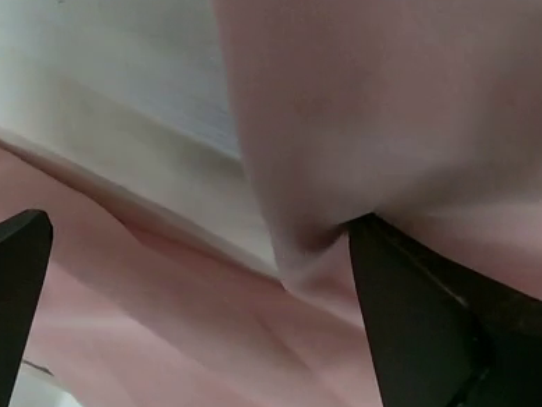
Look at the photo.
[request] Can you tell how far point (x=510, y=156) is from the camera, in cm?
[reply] 12.6 cm or so.
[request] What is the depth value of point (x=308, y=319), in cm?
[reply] The camera is 19.3 cm from point (x=308, y=319).
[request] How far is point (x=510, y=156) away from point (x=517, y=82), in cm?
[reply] It comes to 1.9 cm.
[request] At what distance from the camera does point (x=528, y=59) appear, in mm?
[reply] Around 108 mm.
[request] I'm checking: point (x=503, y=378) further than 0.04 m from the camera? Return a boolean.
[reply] true
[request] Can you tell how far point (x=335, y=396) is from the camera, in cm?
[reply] It's roughly 20.8 cm from the lens.
